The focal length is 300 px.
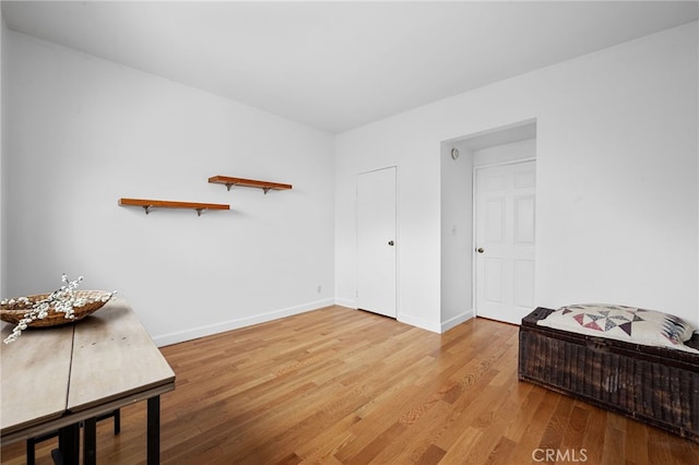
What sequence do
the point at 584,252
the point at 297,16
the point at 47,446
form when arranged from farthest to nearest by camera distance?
the point at 584,252
the point at 297,16
the point at 47,446

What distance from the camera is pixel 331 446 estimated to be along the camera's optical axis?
170 centimetres

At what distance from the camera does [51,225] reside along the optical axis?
251 cm

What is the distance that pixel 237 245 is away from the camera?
3.65 metres

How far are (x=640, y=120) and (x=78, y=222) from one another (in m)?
4.75

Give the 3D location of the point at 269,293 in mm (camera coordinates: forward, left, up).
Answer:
(3949, 1055, -797)

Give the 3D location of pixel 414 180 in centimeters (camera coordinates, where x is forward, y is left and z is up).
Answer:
(385, -83, 66)

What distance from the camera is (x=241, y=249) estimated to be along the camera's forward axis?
3.69 m

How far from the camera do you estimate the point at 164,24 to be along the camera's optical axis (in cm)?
227

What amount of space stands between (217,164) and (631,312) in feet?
13.3

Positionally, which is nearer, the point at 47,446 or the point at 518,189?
the point at 47,446

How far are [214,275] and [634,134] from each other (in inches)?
164

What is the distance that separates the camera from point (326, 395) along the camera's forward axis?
221 cm

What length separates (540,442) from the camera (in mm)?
1739

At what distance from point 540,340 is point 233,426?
7.56 ft

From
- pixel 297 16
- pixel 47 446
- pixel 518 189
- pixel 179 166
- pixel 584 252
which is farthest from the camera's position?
pixel 518 189

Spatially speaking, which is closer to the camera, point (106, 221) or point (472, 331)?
point (106, 221)

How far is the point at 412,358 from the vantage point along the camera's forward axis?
284 cm

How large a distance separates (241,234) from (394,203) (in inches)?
79.5

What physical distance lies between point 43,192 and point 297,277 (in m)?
2.72

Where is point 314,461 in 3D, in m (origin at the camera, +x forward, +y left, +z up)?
(1.60, 0.19, -1.22)

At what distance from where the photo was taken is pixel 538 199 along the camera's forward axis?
289 cm

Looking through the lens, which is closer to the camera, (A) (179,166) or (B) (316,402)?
(B) (316,402)
